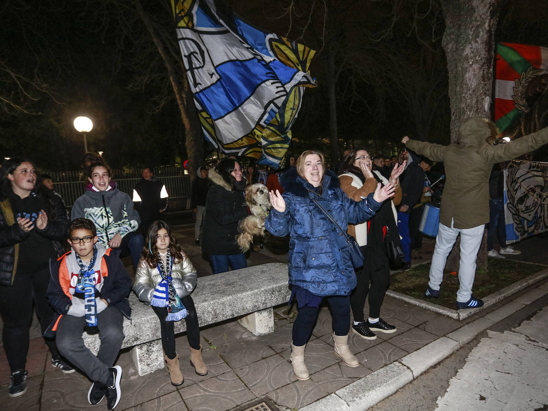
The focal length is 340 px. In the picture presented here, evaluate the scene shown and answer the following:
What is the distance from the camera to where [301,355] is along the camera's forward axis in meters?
3.13

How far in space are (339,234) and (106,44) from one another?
18.9 m

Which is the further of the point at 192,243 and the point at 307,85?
the point at 192,243

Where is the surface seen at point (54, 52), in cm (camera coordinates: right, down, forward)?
(-998, -696, 1578)

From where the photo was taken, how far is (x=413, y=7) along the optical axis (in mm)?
13598

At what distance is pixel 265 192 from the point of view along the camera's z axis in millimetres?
4416

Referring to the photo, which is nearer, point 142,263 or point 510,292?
point 142,263

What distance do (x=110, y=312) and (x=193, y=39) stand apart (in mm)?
3681

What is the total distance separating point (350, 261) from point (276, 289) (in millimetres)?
1091

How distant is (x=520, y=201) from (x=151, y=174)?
760cm

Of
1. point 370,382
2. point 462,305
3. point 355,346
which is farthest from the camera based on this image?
point 462,305

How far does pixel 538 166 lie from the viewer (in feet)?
24.8

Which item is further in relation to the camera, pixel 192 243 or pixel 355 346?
pixel 192 243

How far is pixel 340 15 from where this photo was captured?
14927mm

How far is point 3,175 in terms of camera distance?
124 inches

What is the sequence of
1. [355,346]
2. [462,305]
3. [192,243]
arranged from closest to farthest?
[355,346] → [462,305] → [192,243]

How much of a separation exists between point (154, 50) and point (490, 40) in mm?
13316

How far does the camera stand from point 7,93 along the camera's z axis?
1522 centimetres

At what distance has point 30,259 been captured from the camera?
3.19 metres

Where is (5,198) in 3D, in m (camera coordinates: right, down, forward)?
(-2.42, -0.06, 3.14)

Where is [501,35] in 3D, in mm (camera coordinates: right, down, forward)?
(12060, -8983, 18104)

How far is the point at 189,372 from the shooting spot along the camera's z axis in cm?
327

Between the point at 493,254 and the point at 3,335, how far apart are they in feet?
24.8
